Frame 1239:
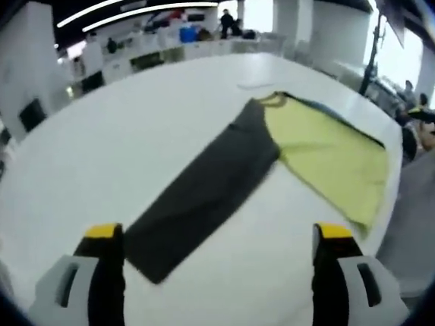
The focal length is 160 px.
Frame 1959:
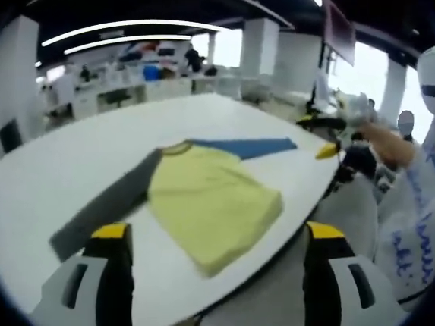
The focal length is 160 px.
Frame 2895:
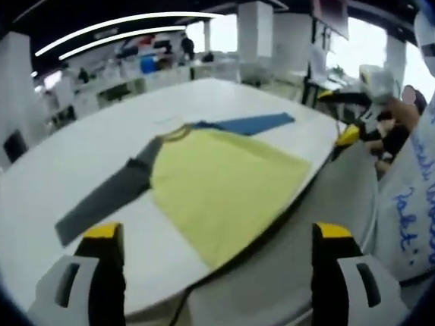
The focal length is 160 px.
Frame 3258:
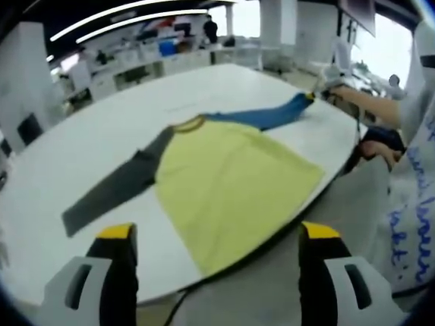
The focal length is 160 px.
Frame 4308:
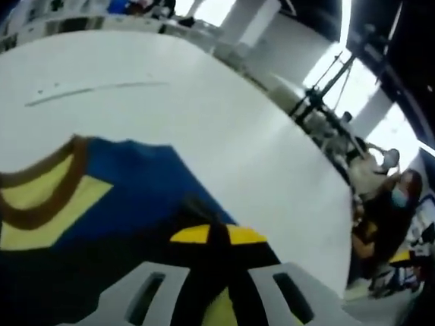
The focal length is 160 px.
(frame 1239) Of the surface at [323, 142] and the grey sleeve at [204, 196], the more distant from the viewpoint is the surface at [323, 142].
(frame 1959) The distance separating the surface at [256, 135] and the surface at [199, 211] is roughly 48 cm.
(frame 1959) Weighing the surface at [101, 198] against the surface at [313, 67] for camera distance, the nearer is the surface at [101, 198].
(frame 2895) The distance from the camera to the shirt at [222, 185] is 37 cm.
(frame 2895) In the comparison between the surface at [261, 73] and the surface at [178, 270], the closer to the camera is the surface at [178, 270].
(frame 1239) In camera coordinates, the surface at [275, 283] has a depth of 15 cm.
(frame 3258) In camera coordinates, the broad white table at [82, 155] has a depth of 45 cm.
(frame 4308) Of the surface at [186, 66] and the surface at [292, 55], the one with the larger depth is the surface at [292, 55].
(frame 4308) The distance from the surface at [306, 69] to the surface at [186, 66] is 461 cm.
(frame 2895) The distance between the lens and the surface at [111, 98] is 256 cm.
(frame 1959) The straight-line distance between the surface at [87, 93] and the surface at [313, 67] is 531 cm.
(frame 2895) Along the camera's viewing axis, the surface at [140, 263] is 22 cm out.
